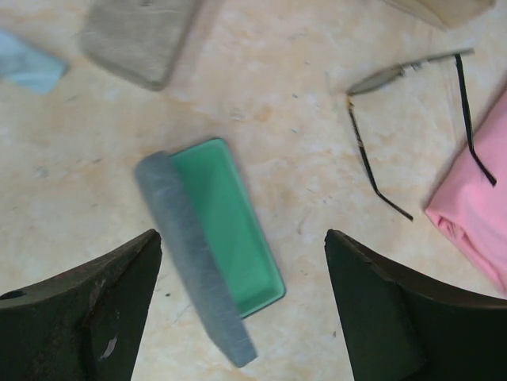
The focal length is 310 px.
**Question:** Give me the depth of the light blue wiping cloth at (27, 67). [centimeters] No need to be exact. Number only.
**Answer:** 24

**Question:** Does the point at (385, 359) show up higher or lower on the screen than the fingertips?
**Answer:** lower

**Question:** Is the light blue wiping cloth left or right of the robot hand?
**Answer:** left

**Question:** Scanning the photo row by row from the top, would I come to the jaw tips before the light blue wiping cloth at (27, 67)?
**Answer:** no

